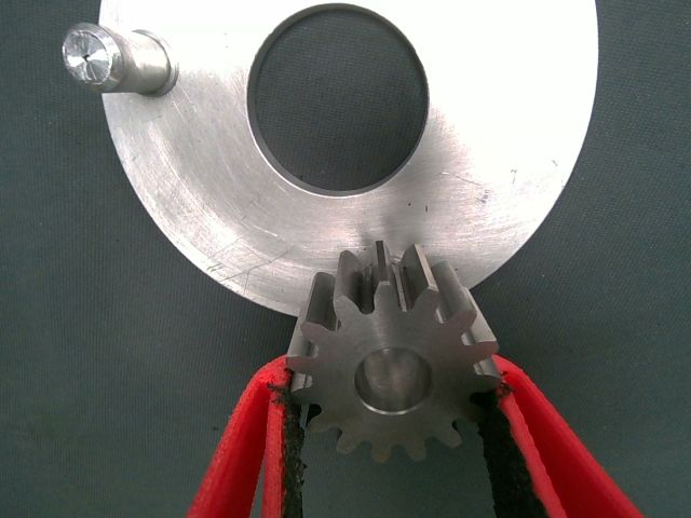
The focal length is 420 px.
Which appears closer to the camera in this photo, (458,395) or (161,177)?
(458,395)

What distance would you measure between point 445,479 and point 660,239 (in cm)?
12.2

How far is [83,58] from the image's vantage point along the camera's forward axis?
0.093 m

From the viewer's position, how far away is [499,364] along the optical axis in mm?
82

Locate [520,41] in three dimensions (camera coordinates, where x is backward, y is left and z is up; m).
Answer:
(-0.107, -0.045, 0.059)

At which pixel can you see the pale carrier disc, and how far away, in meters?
[507,162], 0.119 meters

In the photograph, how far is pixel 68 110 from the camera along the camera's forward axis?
0.127 m

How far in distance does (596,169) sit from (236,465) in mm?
123

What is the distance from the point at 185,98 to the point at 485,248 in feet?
0.328

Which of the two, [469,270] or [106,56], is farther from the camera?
[469,270]

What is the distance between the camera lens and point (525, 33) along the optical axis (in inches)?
4.19

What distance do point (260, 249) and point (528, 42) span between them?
0.316ft

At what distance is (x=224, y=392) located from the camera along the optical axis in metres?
0.166

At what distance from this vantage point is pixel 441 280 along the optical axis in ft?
0.287

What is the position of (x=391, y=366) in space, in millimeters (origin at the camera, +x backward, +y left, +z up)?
(-86, -9, -21)

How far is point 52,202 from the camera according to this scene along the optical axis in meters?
0.140

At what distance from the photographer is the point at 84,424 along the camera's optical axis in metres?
0.179

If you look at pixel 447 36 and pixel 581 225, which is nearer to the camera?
pixel 447 36
